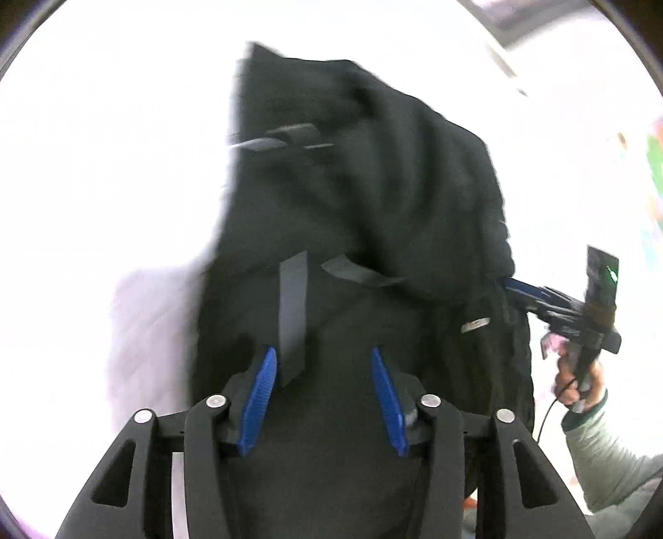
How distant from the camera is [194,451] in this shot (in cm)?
5.0

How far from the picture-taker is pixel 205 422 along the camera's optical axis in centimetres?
6.2

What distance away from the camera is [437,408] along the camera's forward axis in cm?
7.1

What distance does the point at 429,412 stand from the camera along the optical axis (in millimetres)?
70

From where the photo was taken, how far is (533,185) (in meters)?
0.585

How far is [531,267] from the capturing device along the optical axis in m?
0.543

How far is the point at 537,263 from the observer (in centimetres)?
55.8

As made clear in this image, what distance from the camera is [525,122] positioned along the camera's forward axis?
0.600 m

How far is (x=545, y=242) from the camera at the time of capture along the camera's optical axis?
0.582 metres

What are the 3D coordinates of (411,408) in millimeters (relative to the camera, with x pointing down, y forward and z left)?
(46, 74, -27)

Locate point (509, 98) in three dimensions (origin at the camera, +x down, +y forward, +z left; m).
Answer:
(-0.625, 0.598, -0.634)

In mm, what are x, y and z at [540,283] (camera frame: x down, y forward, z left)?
(31, 557, -597)
